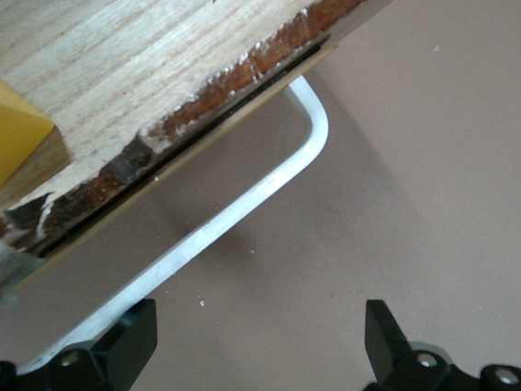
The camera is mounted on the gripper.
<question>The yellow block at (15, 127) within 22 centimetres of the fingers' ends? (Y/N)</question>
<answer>Y.</answer>
